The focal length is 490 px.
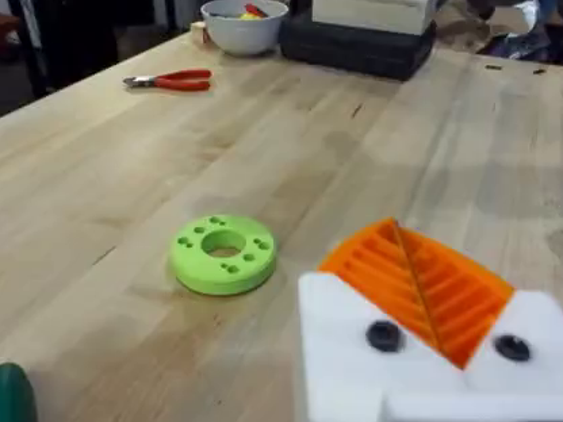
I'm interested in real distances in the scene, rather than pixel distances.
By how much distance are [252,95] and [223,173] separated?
0.740 feet

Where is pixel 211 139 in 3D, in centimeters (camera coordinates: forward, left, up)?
(61.4, 8.7, 8.8)

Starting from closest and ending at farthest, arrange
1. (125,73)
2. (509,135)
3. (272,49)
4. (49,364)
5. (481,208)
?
(49,364) → (481,208) → (509,135) → (125,73) → (272,49)

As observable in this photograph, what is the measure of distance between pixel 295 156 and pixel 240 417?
34.0 centimetres

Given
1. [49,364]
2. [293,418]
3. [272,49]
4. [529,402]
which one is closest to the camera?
[529,402]

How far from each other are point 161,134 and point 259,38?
30.8cm

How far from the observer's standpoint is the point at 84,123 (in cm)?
64.8

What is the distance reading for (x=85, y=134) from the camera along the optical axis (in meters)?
0.623

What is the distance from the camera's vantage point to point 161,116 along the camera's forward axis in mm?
667

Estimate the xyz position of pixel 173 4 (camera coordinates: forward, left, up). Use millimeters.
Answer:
(2760, 602, 1153)

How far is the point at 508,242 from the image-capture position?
459 mm

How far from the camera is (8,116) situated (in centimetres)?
66.3

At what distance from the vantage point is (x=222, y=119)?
0.662 meters

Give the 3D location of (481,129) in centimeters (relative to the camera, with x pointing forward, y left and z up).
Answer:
(65.2, -26.2, 10.7)

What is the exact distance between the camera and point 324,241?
455 mm

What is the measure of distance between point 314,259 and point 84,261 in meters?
0.201

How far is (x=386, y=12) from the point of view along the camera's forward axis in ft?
2.571

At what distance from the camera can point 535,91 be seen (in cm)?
76.6

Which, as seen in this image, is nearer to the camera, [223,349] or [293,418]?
[293,418]

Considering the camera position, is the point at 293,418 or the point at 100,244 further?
the point at 100,244

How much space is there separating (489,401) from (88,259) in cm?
39.7

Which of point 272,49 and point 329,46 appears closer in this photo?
point 329,46

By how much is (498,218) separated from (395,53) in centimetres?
37.4
